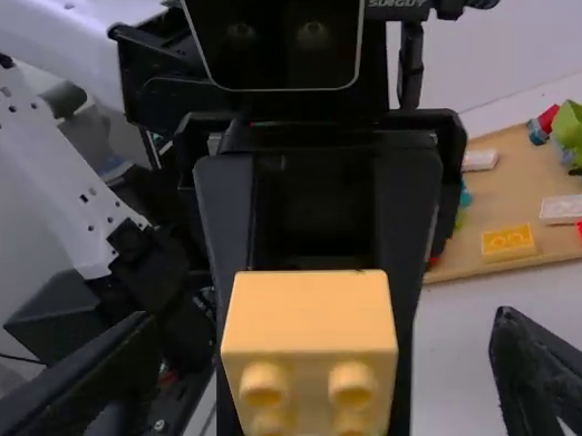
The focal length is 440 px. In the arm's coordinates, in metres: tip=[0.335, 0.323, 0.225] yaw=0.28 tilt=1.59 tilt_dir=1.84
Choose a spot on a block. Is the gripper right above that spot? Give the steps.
Block: at (311, 330)
Going straight down, the gripper lands at: (323, 333)
Offset right in the image ~ 0.003 m
Offset up in the image ~ -0.010 m
Image right, in the arm's axes = (cos(yaw), sin(yaw)) = (cos(0.28), sin(0.28)) = (0.961, 0.276)
Image up, in the arm's axes = (-sin(yaw), cos(yaw)) = (-0.276, 0.961)
Move = offset right * image right + offset up * image up = 0.003 * (0.961, 0.276) + (-0.010) * (-0.276, 0.961) = (0.006, -0.009) m
Target = tip + move = (0.335, 0.323) + (0.006, -0.009) = (0.341, 0.314) m
Length of the move = sqrt(0.006**2 + (-0.009)**2) = 0.011 m
Lined up (within 0.02 m)? 0.011 < 0.02, so yes
